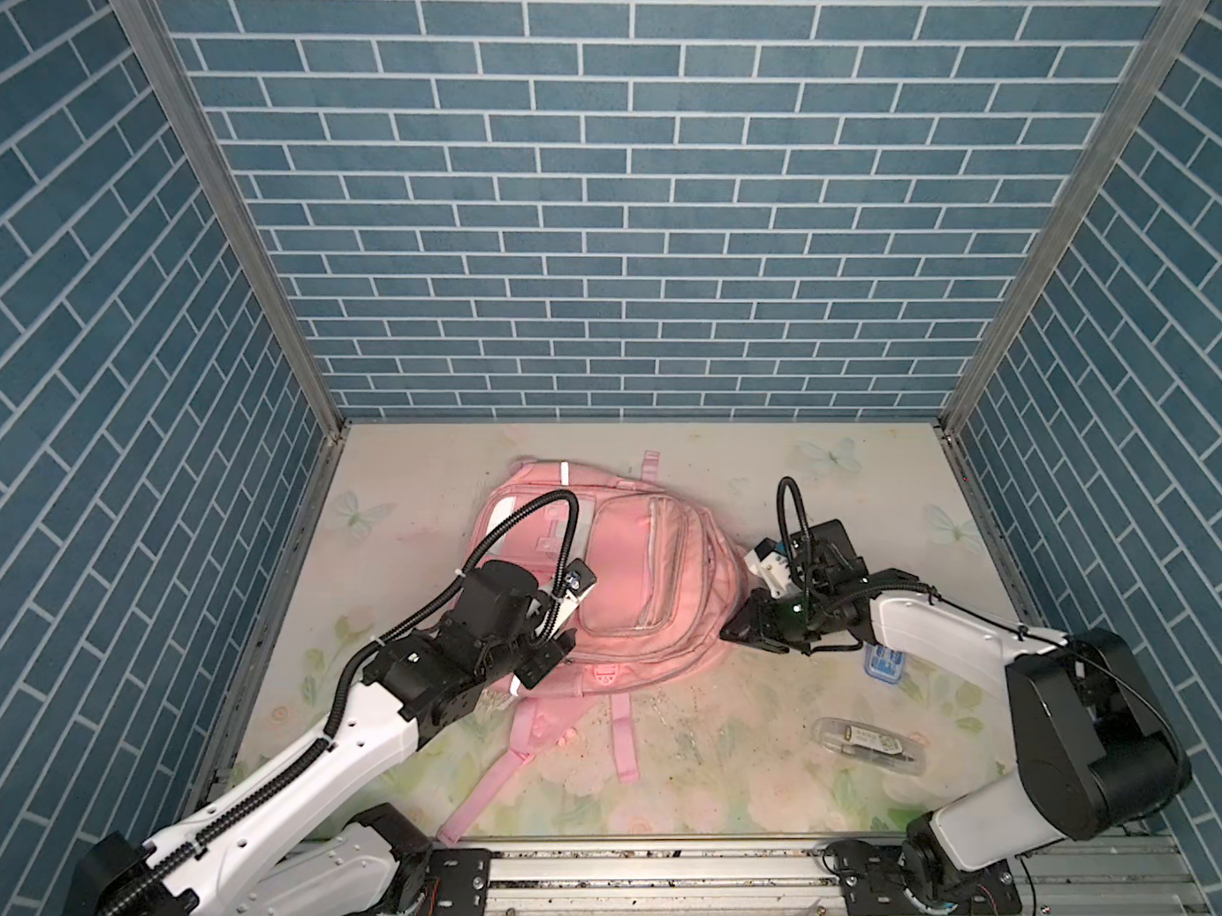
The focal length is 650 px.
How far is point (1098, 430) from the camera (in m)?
0.899
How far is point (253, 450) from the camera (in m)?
1.013
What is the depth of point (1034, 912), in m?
0.695
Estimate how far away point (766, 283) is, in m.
1.045
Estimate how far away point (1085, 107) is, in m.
0.849
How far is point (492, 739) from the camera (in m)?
0.862
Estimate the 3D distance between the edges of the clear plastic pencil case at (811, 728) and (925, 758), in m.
0.146
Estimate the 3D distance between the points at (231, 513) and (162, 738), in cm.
30.5
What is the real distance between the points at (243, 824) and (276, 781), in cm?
3.1
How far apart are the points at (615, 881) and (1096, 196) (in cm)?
110.8
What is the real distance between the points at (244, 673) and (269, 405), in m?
0.421
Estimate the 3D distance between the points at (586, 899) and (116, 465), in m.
0.723
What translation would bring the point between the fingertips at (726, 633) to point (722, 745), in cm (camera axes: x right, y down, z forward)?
-1.2, 13.9, -3.6
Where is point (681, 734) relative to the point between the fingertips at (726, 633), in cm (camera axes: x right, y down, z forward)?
-6.5, 12.7, -2.8
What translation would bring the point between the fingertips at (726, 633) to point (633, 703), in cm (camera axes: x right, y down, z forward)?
-12.8, 9.4, -0.6
